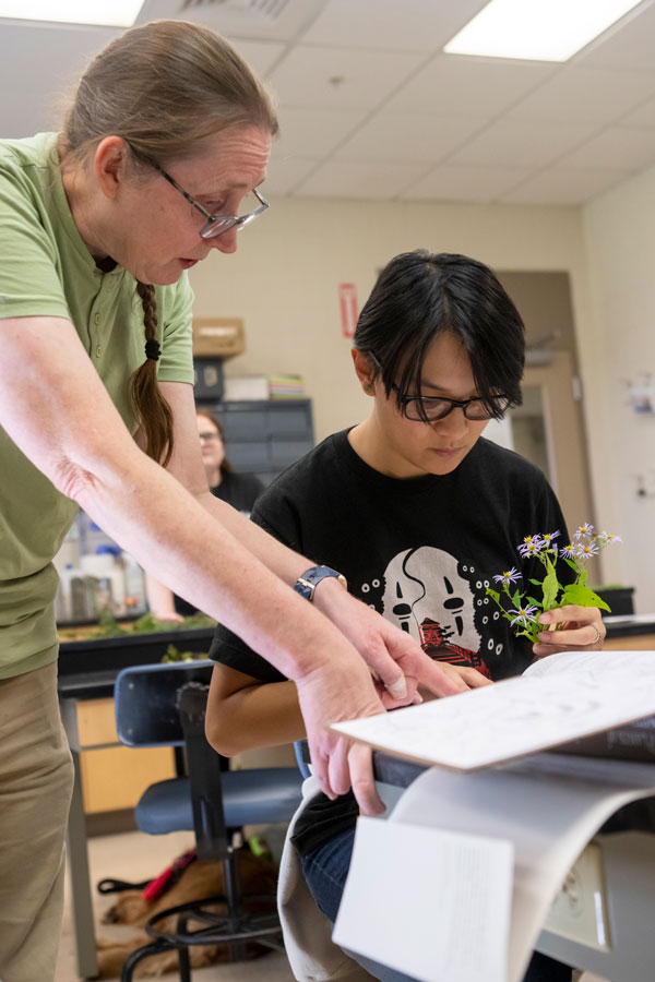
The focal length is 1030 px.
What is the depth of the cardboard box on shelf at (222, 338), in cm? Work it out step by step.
Edge pixels: (192, 338), (245, 338)
Real size ≈ 27.3 cm
Size in pixels = 245 - 192 = 53 px
Distance = focal length × real size / size in pixels = 1030 × 27.3 / 53 = 530.5 cm
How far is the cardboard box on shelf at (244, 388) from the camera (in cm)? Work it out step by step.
Edge pixels: (224, 389), (269, 389)
Real size ≈ 23.4 cm
Size in pixels = 269 - 224 = 45 px
Distance = focal length × real size / size in pixels = 1030 × 23.4 / 45 = 535.6 cm
